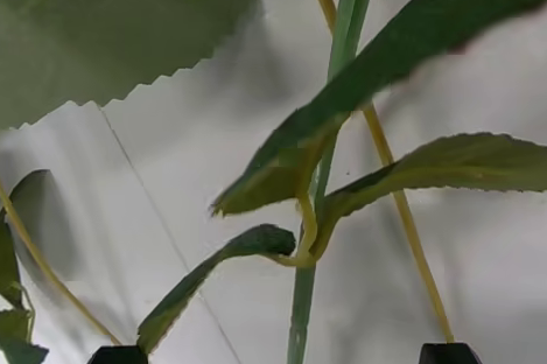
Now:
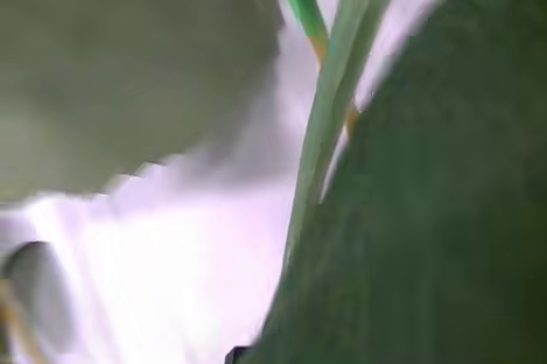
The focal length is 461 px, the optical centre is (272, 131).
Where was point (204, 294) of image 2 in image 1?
[193, 200]
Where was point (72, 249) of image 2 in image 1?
[72, 173]
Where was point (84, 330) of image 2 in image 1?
[87, 254]
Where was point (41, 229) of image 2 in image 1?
[42, 158]
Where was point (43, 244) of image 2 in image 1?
[45, 173]
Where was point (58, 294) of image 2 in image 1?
[61, 222]
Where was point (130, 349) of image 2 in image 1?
[129, 266]
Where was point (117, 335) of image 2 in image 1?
[116, 254]
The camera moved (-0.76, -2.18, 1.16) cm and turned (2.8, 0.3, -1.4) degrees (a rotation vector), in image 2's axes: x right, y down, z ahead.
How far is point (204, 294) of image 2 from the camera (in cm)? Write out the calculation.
In image 1: (193, 200)
Lens distortion: small
Corrected for the turn = (193, 200) rotated by (-2.8, -0.3, 1.4) degrees = (188, 221)
Disparity in y = 221 - 294 = -73 px
Pixels from centre = 221 - 131 = 90 px
Depth = (focal length * move down - pixels from centre * move ahead) / disparity = (461 * (-2.18) - 90 * 1.16) / (-73) = (-1004.98 - 104.4) / (-73) = -1109.38 / (-73) = 15.2 cm
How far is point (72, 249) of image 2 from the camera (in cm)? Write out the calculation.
In image 1: (72, 173)
Lens distortion: small
Corrected for the turn = (72, 173) rotated by (-2.8, -0.3, 1.4) degrees = (67, 191)
Disparity in y = 191 - 249 = -58 px
Pixels from centre = 191 - 131 = 60 px
Depth = (focal length * move down - pixels from centre * move ahead) / disparity = (461 * (-2.18) - 60 * 1.16) / (-58) = (-1004.98 - 69.6) / (-58) = -1074.58 / (-58) = 18.5 cm
